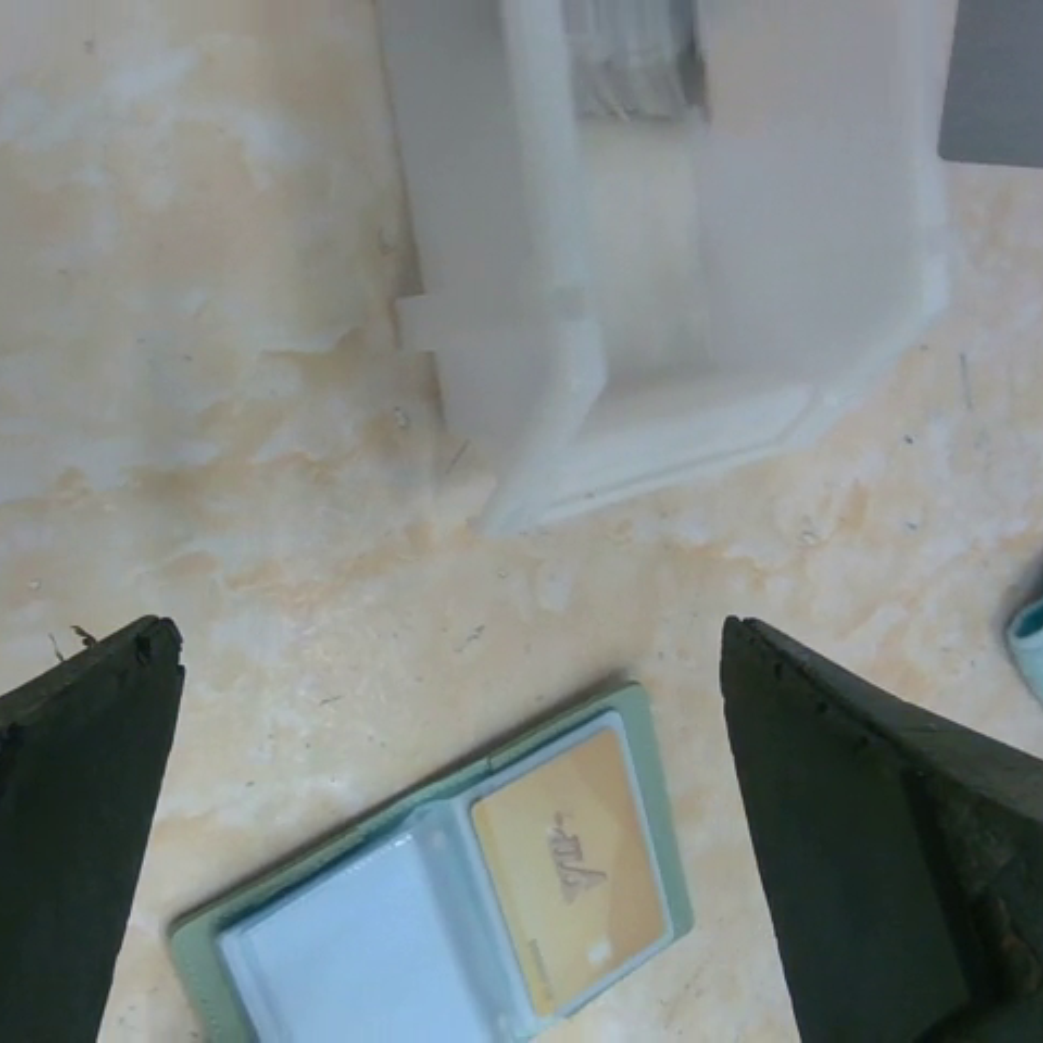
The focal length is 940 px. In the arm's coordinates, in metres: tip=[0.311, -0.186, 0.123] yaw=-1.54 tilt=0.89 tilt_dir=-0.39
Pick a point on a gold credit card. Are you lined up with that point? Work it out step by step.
Gold credit card: at (557, 824)
Going straight down, the gripper lands at: (260, 566)
Offset right in the picture: about 0.092 m
Offset up in the picture: about -0.085 m
Picture right, in the arm's axes = (cos(yaw), sin(yaw)) = (cos(-1.54), sin(-1.54)) = (0.031, -1.000)
Picture up, in the arm's axes = (-sin(yaw), cos(yaw)) = (1.000, 0.031)
Move = offset right * picture right + offset up * picture up = 0.092 * (0.031, -1.000) + (-0.085) * (1.000, 0.031) = (-0.082, -0.095) m
New position = tip + move = (0.311, -0.186) + (-0.082, -0.095) = (0.229, -0.281) m
Length of the move = sqrt((-0.082)^2 + (-0.095)^2) = 0.125 m
Lined up (within 0.02 m)? 0.125 >= 0.02, so no
